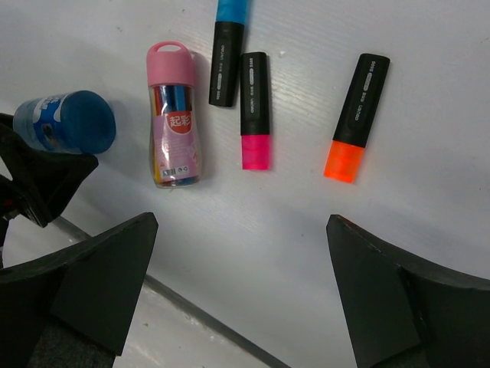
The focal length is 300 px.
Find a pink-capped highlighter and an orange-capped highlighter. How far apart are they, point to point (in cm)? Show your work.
Pink-capped highlighter: pixel (254, 74), depth ≈ 26.6 cm
Orange-capped highlighter: pixel (360, 109), depth ≈ 24.2 cm
Gap across the image ≈ 9.3 cm
Depth gap = 26.6 − 24.2 = 2.4 cm
Straight-line distance = √(gap across the image² + depth gap²) = √(9.3² + 2.4²) = 9.6 cm
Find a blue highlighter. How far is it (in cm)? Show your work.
Pixel: (230, 23)
Edges: (213, 50), (240, 54)
Span in pixels = √((240 − 213)² + (54 − 50)²) = 27 px
True span ≈ 2.5 cm
Depth = focal length × true span ÷ span in pixels = 300 × 2.5 ÷ 27 = 27.8 cm
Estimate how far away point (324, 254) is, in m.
0.284
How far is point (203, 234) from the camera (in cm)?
32.1
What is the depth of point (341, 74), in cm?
25.5
